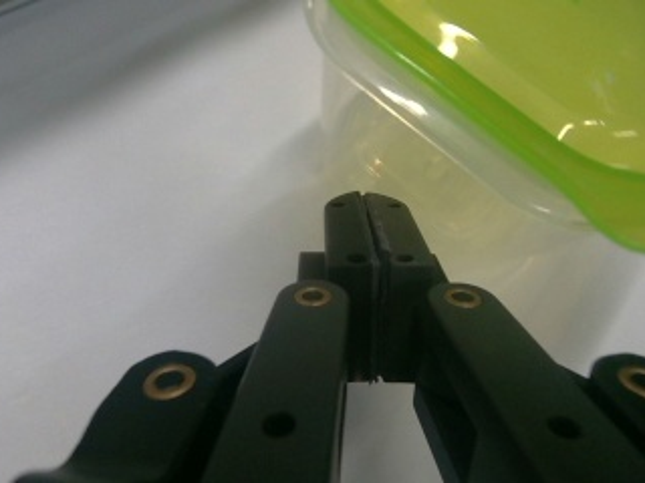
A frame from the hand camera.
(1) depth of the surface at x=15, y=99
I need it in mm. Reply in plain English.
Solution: In this image, the depth of the surface at x=15, y=99 is roughly 126mm.
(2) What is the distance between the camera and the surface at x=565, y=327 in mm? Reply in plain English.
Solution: Along the camera's viewing axis, the surface at x=565, y=327 is 125mm out.
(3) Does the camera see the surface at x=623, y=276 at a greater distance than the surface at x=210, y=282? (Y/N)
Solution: Y
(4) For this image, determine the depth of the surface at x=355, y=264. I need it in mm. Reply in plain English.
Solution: The surface at x=355, y=264 sits 85mm from the camera.
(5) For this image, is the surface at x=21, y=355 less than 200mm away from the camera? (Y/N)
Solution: Y
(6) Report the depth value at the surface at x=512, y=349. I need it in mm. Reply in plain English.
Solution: The distance between the camera and the surface at x=512, y=349 comes out to 63mm.
